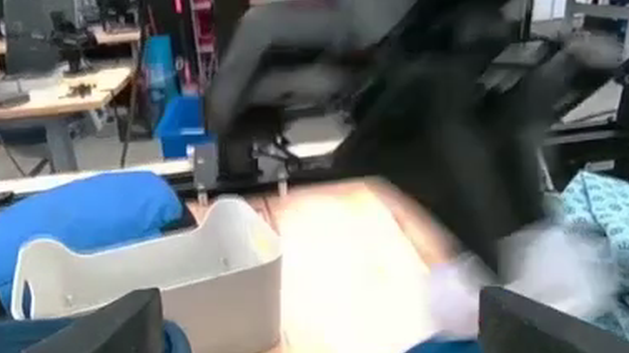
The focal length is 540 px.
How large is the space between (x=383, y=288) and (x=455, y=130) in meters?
0.34

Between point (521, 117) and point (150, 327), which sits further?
point (521, 117)

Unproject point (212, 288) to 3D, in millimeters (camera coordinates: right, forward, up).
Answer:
(-76, 388, -83)

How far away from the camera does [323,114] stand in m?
0.20

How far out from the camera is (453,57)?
208 mm

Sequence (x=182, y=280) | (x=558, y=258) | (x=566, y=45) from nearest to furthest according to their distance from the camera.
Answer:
1. (x=558, y=258)
2. (x=566, y=45)
3. (x=182, y=280)

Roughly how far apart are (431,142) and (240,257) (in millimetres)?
318

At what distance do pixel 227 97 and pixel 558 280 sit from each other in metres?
0.13

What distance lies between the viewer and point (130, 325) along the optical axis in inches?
3.30

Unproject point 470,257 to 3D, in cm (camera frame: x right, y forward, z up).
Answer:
(5.5, 19.5, -2.9)

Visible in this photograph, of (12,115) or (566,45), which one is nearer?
(566,45)

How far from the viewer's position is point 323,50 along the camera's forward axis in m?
0.19

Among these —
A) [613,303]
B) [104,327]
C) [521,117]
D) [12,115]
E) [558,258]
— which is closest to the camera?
[104,327]

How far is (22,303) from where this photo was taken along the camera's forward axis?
40.0 cm

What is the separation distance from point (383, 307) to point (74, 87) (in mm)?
1915

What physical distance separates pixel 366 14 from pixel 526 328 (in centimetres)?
13.2

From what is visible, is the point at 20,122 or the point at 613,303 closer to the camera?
the point at 613,303

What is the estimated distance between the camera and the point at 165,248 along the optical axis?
1.634ft

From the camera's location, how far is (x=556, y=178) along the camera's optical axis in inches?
32.58

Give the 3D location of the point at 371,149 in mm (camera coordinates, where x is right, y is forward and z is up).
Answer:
(21, 204, 10)

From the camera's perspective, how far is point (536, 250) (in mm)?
183

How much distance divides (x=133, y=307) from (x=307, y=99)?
12.3 cm

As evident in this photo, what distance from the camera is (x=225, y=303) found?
398 millimetres
